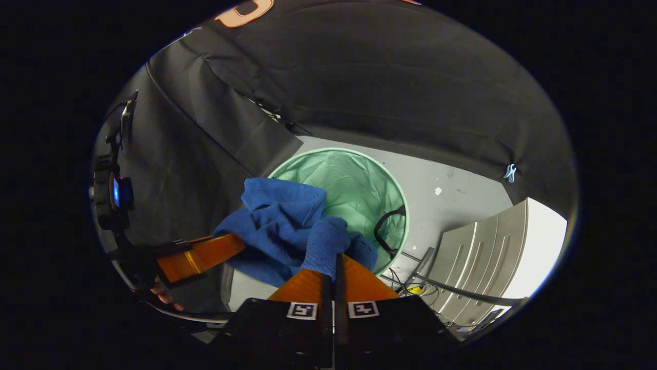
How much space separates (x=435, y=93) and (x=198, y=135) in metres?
1.117

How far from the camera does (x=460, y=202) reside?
813 mm

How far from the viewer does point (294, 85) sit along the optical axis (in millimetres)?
650

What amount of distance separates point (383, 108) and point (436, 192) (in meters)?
0.654

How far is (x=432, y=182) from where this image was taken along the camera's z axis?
35.92 inches

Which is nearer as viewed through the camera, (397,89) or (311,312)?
(311,312)

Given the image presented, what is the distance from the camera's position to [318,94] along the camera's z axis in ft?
2.286

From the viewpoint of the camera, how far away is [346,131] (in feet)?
3.151

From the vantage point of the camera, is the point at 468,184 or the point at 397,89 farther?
the point at 468,184

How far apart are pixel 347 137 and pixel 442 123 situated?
1.982 ft

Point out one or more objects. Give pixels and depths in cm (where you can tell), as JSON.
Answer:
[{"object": "black cloth wall", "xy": [385, 88], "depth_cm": 55.5}, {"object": "small light-blue clip", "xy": [508, 172]}, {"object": "pale grey floor", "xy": [451, 180], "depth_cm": 87.7}, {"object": "ribbed grey panel", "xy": [478, 256]}]

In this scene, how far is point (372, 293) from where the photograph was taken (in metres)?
0.083

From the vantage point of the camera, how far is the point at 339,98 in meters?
0.699

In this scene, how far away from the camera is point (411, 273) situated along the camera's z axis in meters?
0.710

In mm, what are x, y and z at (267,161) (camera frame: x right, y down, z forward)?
(-398, -201, 987)

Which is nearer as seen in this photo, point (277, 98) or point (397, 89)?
point (397, 89)

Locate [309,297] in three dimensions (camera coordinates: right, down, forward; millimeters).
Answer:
(-12, 76, 80)

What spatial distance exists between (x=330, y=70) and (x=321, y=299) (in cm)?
77.3
